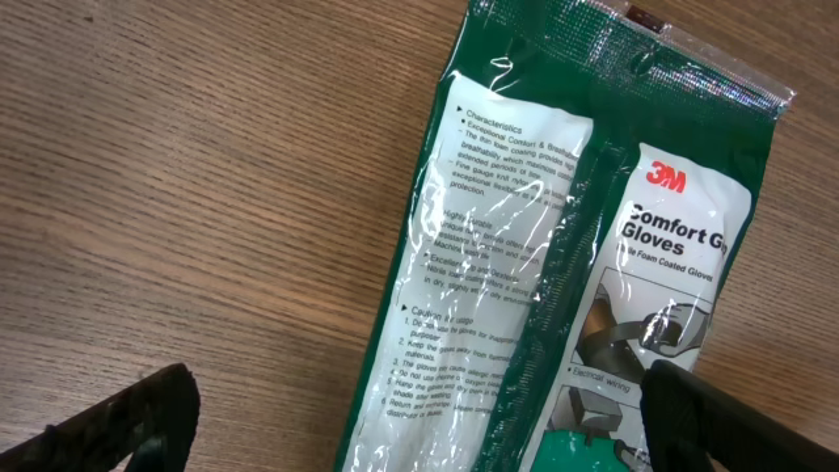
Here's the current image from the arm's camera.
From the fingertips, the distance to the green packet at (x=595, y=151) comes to 106 mm.
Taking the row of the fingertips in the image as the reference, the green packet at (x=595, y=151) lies above it.
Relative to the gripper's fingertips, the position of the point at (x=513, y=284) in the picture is higher.
